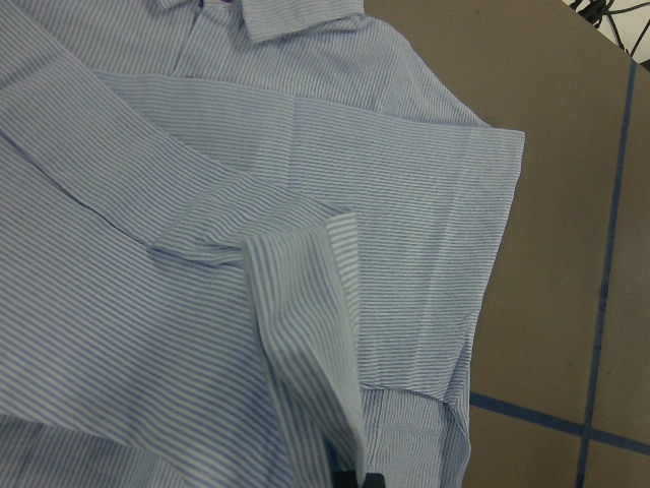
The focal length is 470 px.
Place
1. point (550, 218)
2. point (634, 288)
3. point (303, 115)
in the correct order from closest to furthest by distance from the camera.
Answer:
point (303, 115)
point (550, 218)
point (634, 288)

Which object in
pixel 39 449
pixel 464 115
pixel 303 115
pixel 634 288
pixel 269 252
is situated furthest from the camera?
pixel 634 288

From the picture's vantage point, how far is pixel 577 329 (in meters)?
0.427

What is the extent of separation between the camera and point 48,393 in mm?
227

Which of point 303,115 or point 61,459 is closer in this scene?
point 61,459

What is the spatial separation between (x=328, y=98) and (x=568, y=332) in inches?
11.58

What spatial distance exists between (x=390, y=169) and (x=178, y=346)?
0.630ft

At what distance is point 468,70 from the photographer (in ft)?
1.321

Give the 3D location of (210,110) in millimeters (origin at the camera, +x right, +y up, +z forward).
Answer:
(-70, 84, 290)

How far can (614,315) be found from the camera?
45.4cm

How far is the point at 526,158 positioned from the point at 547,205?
4.8cm

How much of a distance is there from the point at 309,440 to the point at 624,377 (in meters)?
0.399

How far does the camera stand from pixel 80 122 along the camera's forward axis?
0.257m

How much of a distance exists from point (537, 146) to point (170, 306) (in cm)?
35.0

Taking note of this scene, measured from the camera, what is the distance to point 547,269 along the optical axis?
418 mm

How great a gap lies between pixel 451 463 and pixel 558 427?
0.402 ft

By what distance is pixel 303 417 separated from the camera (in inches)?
7.18

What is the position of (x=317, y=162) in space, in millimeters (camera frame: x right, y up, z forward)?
(-6, 58, 322)

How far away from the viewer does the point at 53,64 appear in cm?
25.6

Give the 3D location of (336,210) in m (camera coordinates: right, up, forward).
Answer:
(0.007, 0.024, 0.314)

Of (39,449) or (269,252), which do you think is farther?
(39,449)

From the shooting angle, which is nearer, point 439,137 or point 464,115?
point 439,137

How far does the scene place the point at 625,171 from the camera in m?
0.488
